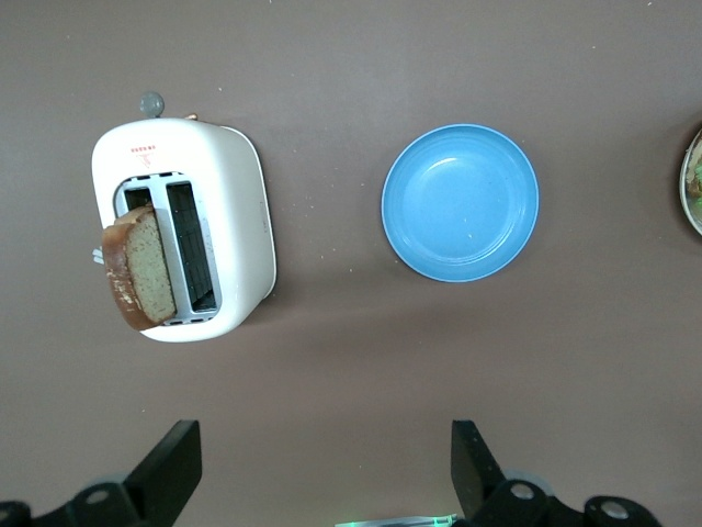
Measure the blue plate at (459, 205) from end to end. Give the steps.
Physical size ≈ 19.9 cm
Edge pixels: (460, 124), (460, 281)
Size in pixels = 281 - 124 = 157 px
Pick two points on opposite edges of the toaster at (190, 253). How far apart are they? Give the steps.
Physical size ≈ 21.6 cm
Edge pixels: (167, 119), (206, 338)
Size in pixels = sqrt((206 - 167)^2 + (338 - 119)^2) = 222 px
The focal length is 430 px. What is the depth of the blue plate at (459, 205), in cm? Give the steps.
Distance from the camera = focal length * physical size / size in pixels = 430 * 19.9 / 157 = 54.5 cm
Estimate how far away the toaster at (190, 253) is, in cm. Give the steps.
Distance from the camera = focal length * physical size / size in pixels = 430 * 21.6 / 222 = 41.8 cm
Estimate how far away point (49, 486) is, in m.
0.674
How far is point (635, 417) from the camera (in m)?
0.623
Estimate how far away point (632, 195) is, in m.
0.553
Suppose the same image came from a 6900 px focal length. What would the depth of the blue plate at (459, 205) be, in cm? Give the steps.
Distance from the camera = focal length * physical size / size in pixels = 6900 * 19.9 / 157 = 874.6 cm
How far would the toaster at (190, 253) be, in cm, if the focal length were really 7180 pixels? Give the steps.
Distance from the camera = focal length * physical size / size in pixels = 7180 * 21.6 / 222 = 698.6 cm
